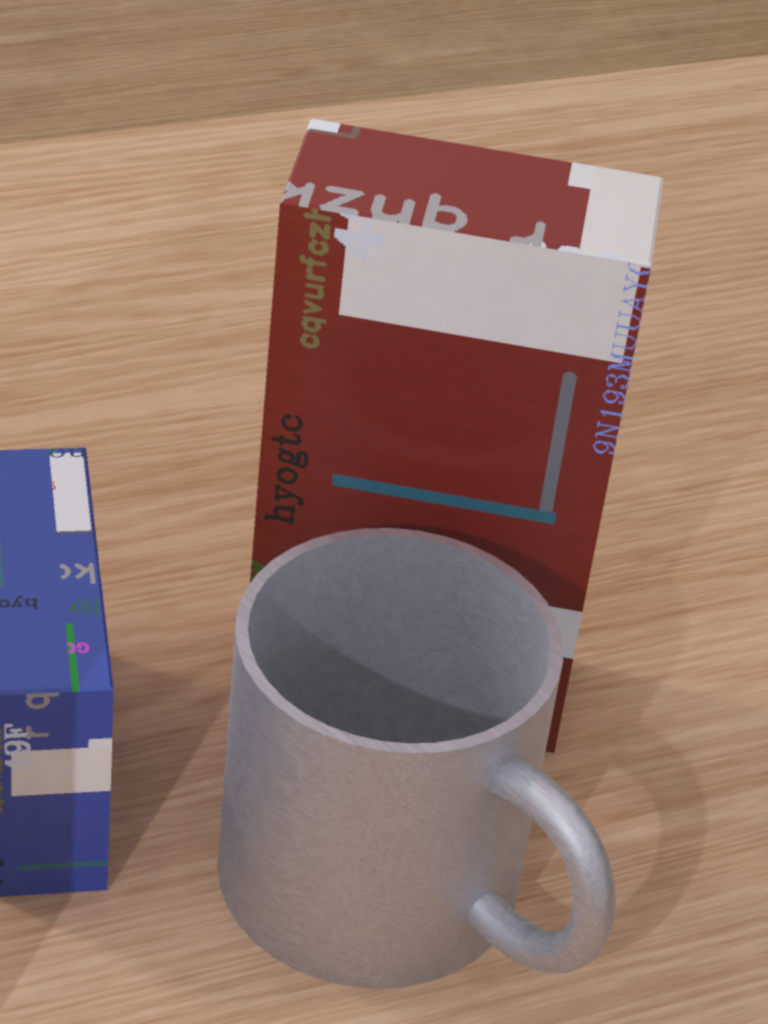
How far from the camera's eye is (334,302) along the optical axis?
22.66 inches

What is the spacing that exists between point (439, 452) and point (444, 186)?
0.068 meters

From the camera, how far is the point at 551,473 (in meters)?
0.597

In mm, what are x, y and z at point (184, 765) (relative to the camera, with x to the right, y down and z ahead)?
(-53, 68, 642)

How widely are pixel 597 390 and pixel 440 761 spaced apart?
0.334 ft

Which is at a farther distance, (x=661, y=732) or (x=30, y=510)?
(x=661, y=732)

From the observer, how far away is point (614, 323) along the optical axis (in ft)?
1.858

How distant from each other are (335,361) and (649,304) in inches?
10.57

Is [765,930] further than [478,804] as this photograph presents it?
Yes

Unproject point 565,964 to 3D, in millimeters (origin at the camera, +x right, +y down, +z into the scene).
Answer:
(42, 106, 561)

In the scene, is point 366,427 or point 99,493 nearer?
point 366,427

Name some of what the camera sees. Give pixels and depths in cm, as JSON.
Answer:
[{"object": "mug", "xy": [394, 818], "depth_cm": 55.1}]

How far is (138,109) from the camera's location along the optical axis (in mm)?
2244

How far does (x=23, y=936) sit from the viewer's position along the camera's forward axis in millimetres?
592

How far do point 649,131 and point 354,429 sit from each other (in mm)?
364

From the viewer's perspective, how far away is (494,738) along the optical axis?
54.3 cm

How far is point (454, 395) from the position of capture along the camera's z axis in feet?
1.926

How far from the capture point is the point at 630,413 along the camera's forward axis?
2.565 ft
